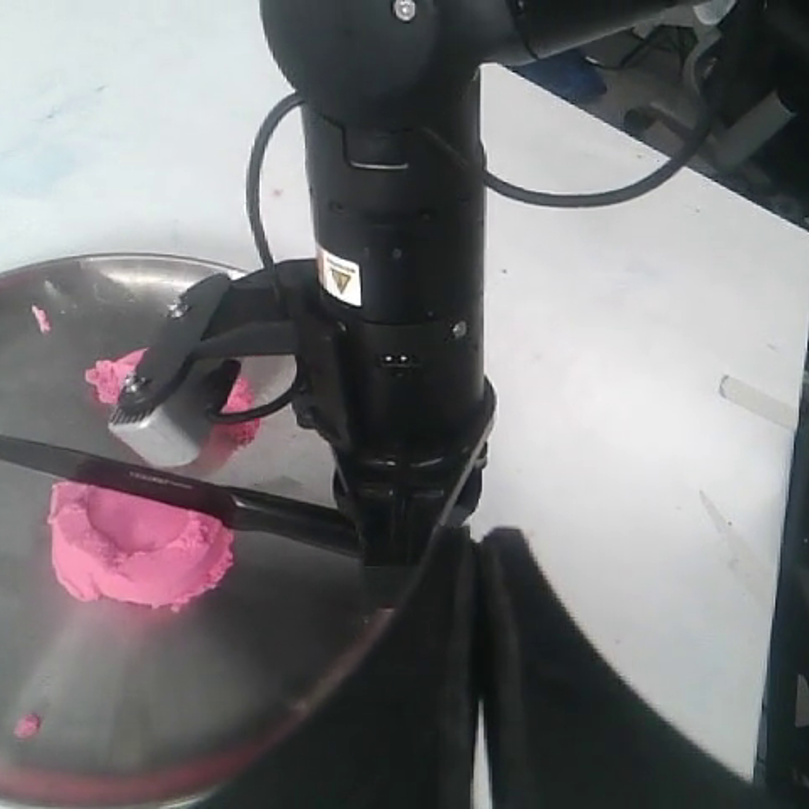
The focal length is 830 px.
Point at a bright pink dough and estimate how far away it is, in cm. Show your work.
Pixel: (120, 546)
Edge pixels: (125, 601), (148, 501)
Size in the image = √((148 − 125)² + (601 − 501)²) = 103 px
True size ≈ 4.1 cm
Distance = focal length × true size ÷ size in the image = 830 × 4.1 ÷ 103 = 33.0 cm
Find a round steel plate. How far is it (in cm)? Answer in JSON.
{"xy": [154, 700], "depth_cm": 32.4}
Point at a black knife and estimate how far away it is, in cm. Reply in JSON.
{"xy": [243, 509], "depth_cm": 33.9}
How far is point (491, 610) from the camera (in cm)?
9.1
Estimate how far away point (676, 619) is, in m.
0.425
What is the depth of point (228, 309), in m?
0.289
